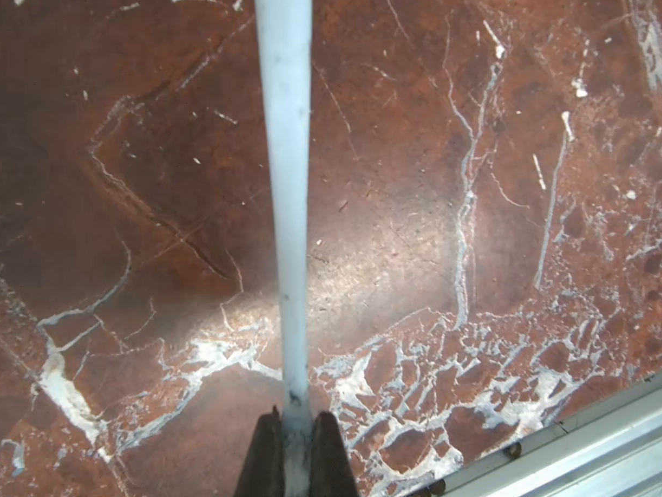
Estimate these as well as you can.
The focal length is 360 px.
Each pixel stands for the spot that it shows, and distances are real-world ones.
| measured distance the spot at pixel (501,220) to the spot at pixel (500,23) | 7.5 cm |
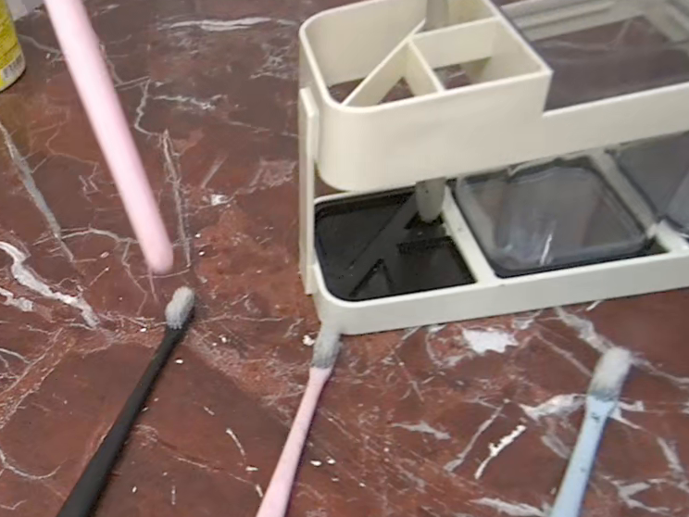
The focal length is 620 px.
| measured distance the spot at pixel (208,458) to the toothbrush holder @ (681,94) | 21.3 cm |
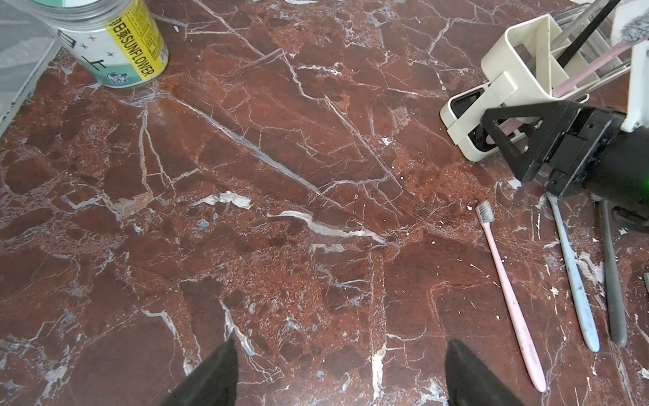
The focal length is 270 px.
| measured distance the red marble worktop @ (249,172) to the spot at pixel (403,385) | 24.8 cm |
